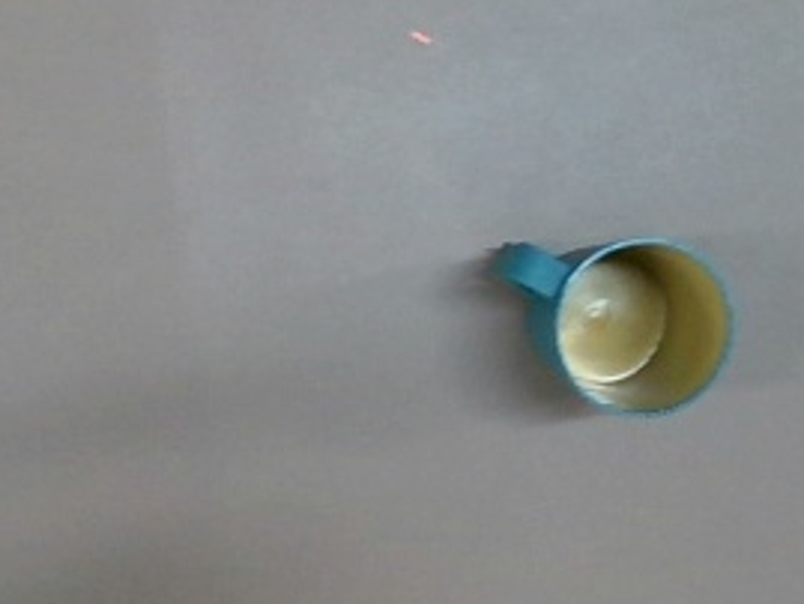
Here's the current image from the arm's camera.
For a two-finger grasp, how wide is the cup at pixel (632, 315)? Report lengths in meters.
0.097 meters
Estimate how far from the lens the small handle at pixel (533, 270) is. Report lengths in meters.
0.575 meters
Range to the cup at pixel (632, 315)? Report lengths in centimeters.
61.0 centimeters
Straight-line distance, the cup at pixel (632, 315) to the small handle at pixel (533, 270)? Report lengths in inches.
2.8 inches
